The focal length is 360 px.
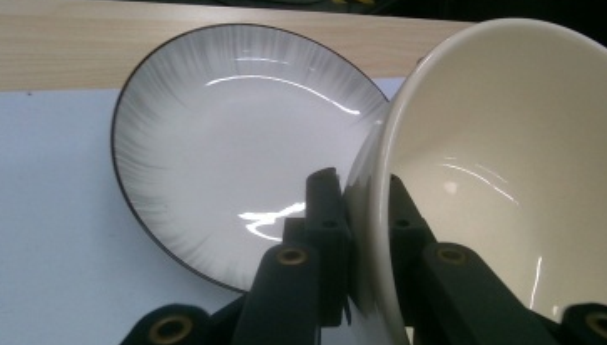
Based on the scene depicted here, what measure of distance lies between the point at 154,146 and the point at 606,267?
201mm

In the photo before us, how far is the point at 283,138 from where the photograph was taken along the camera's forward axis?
24.0cm

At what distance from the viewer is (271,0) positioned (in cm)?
137.0

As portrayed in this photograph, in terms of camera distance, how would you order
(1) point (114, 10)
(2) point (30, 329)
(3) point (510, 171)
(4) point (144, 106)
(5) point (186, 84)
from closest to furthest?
(3) point (510, 171), (2) point (30, 329), (4) point (144, 106), (5) point (186, 84), (1) point (114, 10)

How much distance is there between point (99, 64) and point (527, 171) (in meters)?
0.27

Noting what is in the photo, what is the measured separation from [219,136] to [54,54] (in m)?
0.13

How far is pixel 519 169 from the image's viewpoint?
0.421 ft

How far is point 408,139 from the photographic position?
0.428 feet

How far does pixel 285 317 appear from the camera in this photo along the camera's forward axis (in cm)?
5.4

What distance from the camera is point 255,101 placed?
243mm

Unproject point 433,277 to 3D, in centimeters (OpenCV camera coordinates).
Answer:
(2.2, 1.8, 6.1)

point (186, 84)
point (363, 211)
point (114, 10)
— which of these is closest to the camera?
point (363, 211)

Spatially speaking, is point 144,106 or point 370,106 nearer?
point 144,106

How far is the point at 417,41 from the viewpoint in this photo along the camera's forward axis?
1.296 ft

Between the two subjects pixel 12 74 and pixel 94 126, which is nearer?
pixel 94 126

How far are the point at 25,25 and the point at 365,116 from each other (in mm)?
237

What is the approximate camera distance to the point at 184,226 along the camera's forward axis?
0.18m

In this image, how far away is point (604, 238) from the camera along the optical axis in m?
0.11

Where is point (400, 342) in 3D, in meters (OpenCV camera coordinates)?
(0.018, 0.031, 0.065)

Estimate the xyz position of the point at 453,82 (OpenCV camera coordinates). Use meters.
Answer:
(0.043, -0.026, 0.102)

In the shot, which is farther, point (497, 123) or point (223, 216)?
point (223, 216)

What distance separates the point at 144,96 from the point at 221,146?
0.165 ft
